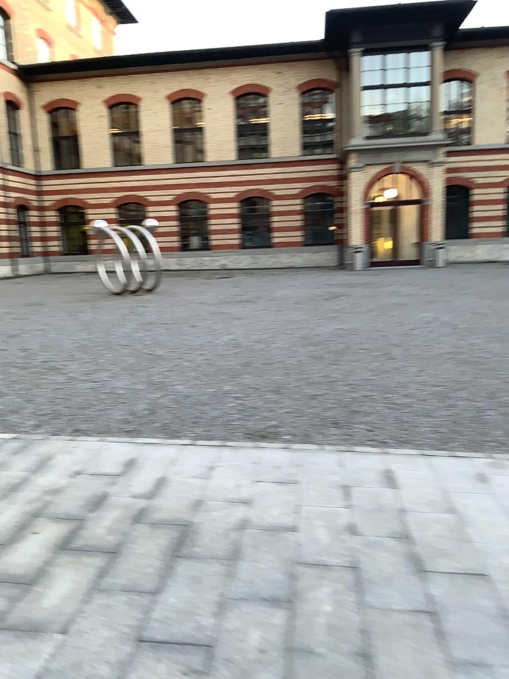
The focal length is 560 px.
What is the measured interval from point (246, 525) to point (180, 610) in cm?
76

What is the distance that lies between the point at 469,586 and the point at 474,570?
0.14m

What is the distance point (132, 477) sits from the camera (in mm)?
3680

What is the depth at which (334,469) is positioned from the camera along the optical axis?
3.83m

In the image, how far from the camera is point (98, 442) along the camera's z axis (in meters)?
4.34

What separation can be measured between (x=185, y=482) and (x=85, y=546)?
870 millimetres

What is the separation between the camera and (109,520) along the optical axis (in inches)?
123

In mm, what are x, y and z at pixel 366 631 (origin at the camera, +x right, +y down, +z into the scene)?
(446, 1187, 2234)

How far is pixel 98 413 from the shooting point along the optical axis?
4.97 m

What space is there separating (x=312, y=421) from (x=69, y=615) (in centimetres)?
280

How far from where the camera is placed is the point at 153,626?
2270 mm

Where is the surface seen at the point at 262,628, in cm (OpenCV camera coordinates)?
(4, 119, 226)

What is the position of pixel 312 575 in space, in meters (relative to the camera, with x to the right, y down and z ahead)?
(0.28, 1.13, 2.61)

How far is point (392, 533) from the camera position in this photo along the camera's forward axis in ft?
9.75

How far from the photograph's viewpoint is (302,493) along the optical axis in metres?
3.46

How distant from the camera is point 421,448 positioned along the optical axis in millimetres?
4258
